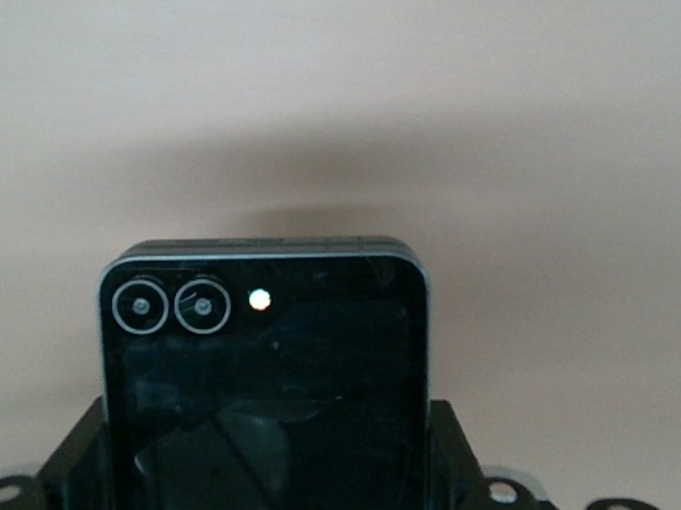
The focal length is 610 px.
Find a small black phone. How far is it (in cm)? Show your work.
Pixel: (268, 404)
Edges: (105, 398), (427, 398)
Span in the image = 427 - 105 = 322 px
Actual span ≈ 7.7 cm
Distance from the camera = focal length · actual span / span in the image = 610 · 7.7 / 322 = 14.6 cm
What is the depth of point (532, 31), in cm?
23.2
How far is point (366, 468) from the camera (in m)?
0.14
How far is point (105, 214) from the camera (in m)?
0.24
